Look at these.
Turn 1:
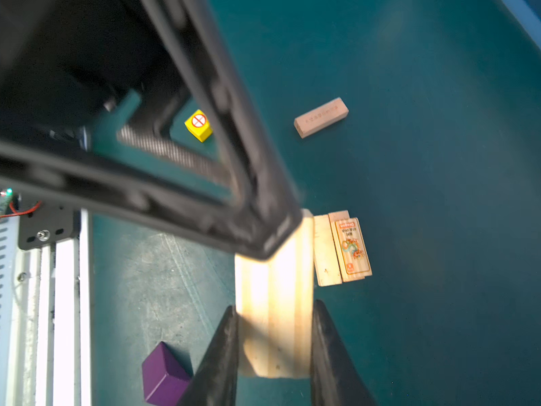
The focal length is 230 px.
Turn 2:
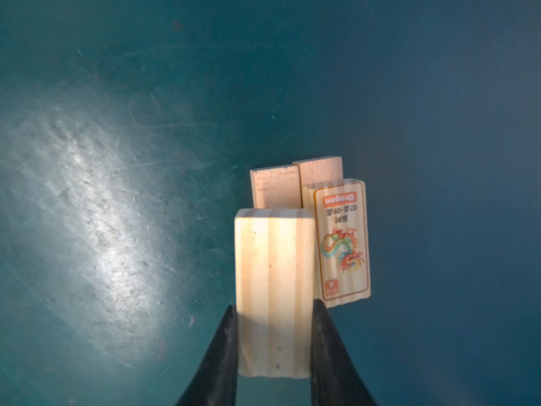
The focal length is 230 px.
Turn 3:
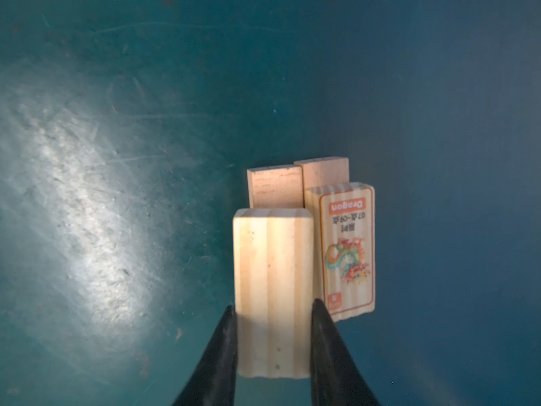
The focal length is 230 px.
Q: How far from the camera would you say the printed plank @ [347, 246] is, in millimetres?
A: approximately 110 mm
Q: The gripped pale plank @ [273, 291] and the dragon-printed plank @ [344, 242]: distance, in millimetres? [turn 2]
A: approximately 55 mm
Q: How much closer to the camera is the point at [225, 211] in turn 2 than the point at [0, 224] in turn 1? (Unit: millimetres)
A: 154 mm
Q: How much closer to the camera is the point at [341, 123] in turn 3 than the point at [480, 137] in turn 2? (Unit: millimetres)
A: 36 mm
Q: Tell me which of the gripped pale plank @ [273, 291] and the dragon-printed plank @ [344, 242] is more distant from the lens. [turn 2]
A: the dragon-printed plank
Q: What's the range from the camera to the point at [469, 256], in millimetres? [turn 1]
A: approximately 290 mm
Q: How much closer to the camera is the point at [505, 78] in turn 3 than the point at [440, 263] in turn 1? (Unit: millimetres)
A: 141 mm
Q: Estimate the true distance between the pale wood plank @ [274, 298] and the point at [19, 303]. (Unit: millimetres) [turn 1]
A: approximately 358 mm
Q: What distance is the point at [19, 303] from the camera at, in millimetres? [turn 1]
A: approximately 268 mm
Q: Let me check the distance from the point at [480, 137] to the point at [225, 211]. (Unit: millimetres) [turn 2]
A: approximately 182 mm
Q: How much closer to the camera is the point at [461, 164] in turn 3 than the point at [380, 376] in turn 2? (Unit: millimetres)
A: 27 mm
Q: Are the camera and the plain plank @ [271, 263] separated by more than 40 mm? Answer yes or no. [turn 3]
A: yes
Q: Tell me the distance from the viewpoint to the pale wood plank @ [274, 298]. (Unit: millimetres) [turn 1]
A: approximately 87 mm
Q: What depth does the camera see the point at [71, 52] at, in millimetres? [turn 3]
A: approximately 88 mm
